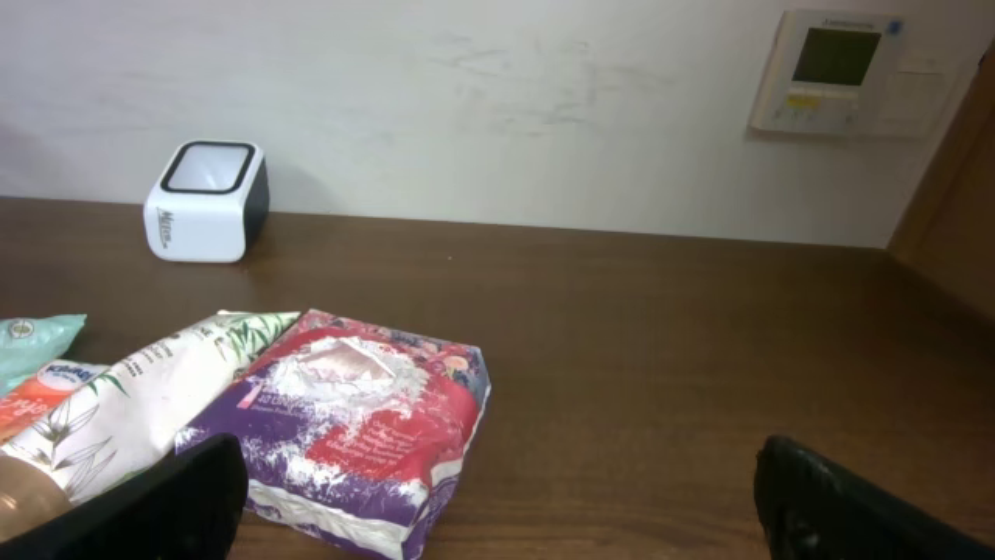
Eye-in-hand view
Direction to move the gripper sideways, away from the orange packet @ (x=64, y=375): right.
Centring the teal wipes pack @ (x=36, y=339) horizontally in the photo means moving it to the right.
